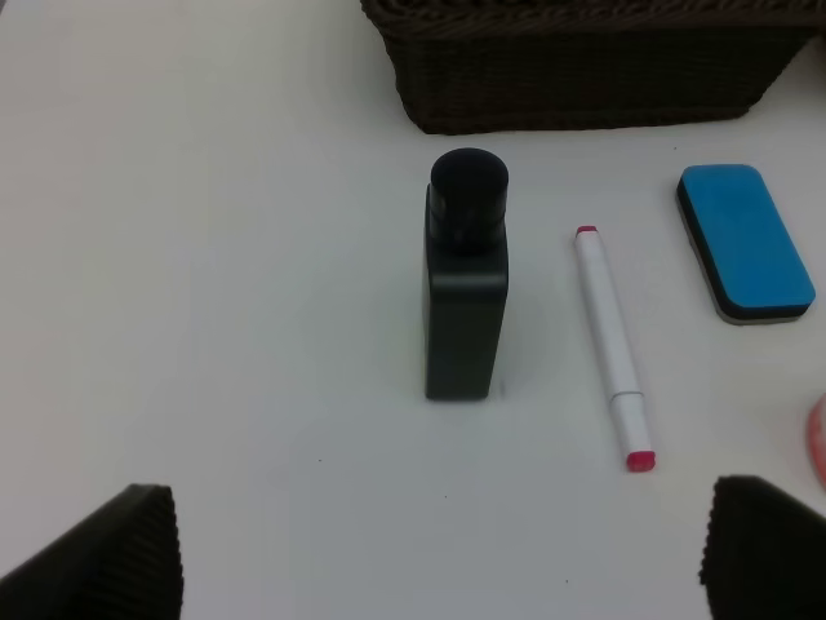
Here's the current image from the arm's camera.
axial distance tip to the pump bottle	21 centimetres
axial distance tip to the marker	28 centimetres
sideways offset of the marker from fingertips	right by 10 centimetres
